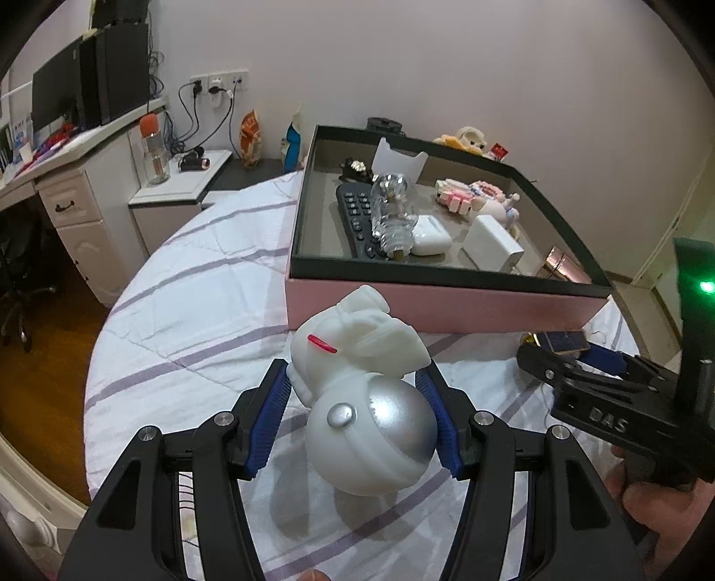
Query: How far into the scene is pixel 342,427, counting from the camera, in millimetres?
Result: Approximately 70mm.
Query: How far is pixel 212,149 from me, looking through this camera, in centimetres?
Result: 94.3cm.
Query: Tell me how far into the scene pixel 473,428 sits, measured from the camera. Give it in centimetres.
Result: About 6.9cm from the camera.
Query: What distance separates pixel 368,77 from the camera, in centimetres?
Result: Depth: 78.5cm.
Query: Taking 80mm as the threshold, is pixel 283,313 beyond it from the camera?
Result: Yes.
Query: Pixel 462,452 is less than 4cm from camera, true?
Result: No.
